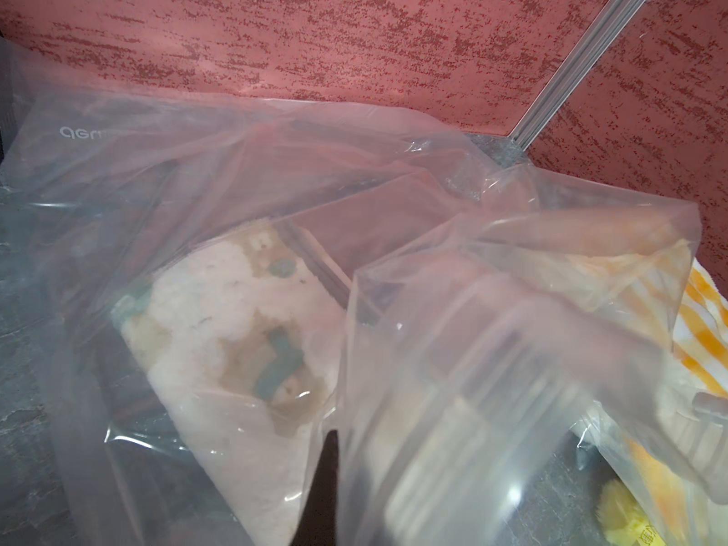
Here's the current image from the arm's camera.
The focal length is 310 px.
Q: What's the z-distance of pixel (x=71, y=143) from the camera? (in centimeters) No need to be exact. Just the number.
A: 28
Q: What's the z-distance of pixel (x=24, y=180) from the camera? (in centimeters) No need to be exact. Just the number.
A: 25
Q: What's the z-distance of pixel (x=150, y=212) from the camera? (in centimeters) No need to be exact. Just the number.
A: 28
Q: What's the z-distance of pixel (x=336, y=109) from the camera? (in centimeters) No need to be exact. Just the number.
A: 48
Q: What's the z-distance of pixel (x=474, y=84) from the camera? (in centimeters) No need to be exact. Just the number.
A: 54
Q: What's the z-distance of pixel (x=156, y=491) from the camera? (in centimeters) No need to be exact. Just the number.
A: 18
